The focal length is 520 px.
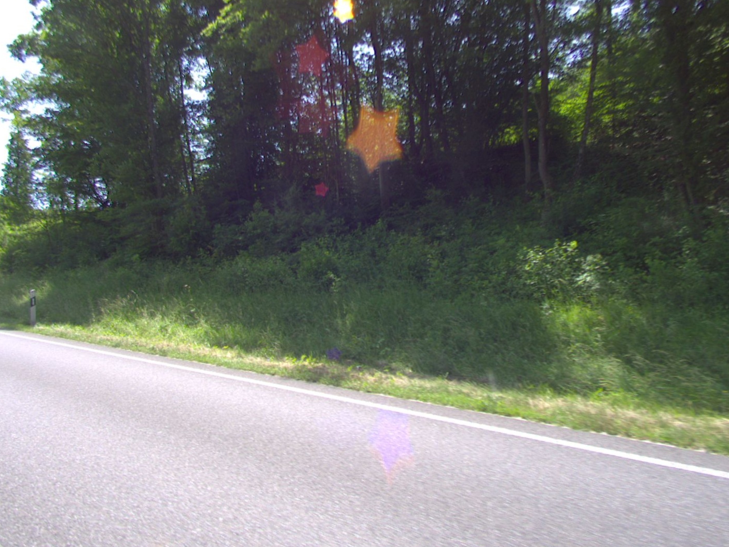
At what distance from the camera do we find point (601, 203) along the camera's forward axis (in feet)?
51.4

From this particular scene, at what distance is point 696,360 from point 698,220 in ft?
22.7

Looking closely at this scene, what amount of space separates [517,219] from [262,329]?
36.7 ft

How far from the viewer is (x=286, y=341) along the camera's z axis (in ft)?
38.6

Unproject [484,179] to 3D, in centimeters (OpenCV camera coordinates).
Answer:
(580, -448, 2580)

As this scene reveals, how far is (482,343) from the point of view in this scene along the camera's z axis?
32.2 ft

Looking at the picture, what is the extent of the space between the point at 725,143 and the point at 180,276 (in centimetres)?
1844

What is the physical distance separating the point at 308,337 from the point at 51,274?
2172 cm

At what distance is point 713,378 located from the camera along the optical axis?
6305 mm

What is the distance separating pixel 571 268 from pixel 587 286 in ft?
1.52

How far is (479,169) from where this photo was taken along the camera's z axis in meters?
24.0

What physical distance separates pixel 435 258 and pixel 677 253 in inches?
210

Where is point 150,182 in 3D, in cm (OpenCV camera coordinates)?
(-1245, -515, 2903)

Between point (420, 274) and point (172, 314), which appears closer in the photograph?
point (420, 274)

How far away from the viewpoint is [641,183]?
19.2 metres

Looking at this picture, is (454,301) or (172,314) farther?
(172,314)

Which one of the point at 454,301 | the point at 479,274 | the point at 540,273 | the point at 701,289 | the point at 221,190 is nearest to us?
the point at 701,289

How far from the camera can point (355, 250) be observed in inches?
676

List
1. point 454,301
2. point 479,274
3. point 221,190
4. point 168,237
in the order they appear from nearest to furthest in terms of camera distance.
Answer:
point 454,301 → point 479,274 → point 168,237 → point 221,190

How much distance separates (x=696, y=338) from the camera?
8.46 m

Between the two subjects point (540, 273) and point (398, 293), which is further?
point (398, 293)

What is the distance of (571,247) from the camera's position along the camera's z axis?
42.3 ft

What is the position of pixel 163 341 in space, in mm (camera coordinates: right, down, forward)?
(-4552, 1493, 11397)
